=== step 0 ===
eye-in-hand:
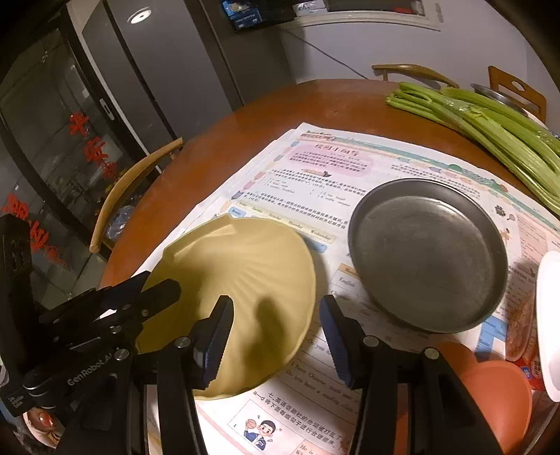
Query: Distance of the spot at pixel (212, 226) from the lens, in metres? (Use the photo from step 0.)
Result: 0.184 m
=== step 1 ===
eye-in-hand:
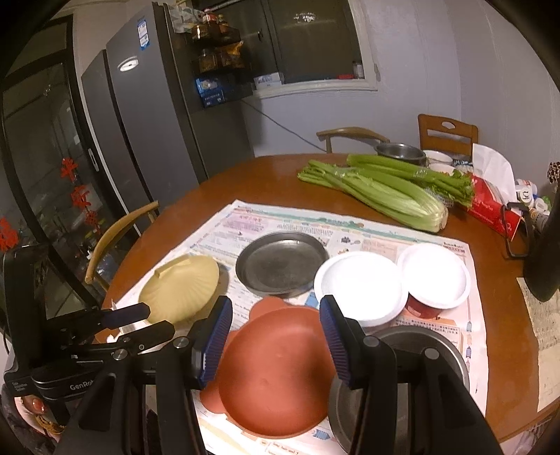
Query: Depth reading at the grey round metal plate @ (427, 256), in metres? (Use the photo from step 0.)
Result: 0.138 m
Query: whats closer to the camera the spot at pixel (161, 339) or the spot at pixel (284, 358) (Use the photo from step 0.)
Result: The spot at pixel (284, 358)
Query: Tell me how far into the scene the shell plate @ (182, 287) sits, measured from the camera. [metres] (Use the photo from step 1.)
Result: 0.330 m
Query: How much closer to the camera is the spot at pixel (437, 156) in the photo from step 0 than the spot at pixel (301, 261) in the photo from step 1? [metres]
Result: 0.143 m
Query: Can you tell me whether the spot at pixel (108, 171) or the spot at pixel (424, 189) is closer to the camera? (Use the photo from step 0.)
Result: The spot at pixel (424, 189)
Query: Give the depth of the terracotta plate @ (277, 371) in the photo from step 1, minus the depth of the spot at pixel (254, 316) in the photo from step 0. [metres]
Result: 0.070 m
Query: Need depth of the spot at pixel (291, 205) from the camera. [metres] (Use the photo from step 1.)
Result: 0.483 m
